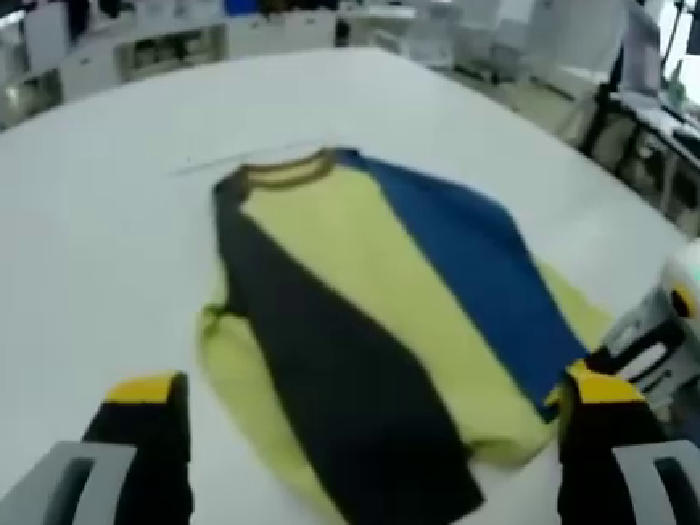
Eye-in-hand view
Depth-wise, which is further back, the yellow garment at column 327, row 274 or the collar at column 275, row 173? Format: JSON
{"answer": "collar"}

Depth-wise, which is further back, the spot at column 374, row 237 or the spot at column 496, row 356? Format: JSON
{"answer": "spot at column 374, row 237"}

Depth-wise, which is further back, the spot at column 124, row 23 or the spot at column 575, row 298? Format: JSON
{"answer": "spot at column 124, row 23"}

Depth-wise, which is further back, the spot at column 197, row 216 or the spot at column 248, row 281? Format: JSON
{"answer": "spot at column 197, row 216"}

What depth does the camera see the spot at column 486, row 271 at, in centimeters? Format: JSON
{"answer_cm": 33.4}

Please compute the straight-line distance between the yellow garment at column 327, row 274 and the collar at column 275, row 173. (in centimeters) Format: JSON
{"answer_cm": 18.7}

How far do you reckon the spot at column 496, row 356 is from the spot at column 248, row 281, in centimeters? Format: JSON
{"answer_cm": 22.5}

Measure the straight-line distance from the spot at column 197, row 216 to the spot at column 575, row 298. (in centimeters) Format: JSON
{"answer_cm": 43.6}

